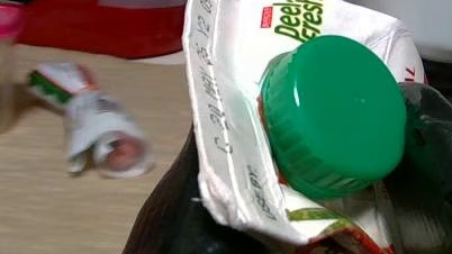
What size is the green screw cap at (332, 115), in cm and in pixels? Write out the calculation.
Physical size ≈ 2.6 cm
Edges: (298, 46), (368, 186)
Apparent size = √((368 − 298)² + (186 − 46)²) = 157 px
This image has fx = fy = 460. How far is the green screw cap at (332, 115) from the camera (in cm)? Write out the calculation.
Depth = focal length × physical size ÷ apparent size = 460 × 2.6 ÷ 157 = 7.6 cm
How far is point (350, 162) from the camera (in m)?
0.070
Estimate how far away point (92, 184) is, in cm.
21.3
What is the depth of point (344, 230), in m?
0.073
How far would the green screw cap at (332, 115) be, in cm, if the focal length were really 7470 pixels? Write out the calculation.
Depth = focal length × physical size ÷ apparent size = 7470 × 2.6 ÷ 157 = 123.7 cm
